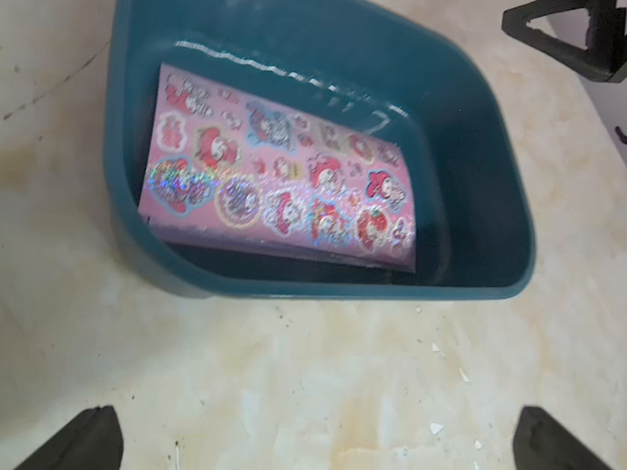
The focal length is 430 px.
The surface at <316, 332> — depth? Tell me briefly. Depth: 0.236m.
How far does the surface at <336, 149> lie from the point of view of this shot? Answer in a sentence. Its depth is about 0.278m.
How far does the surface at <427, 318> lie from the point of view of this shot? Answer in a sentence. The surface at <427, 318> sits about 0.285m away.
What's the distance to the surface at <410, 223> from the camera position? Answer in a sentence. I'd estimate 0.293m.
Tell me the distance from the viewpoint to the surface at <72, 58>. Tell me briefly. About 0.202m.
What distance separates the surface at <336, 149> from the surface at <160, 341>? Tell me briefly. About 0.153m.
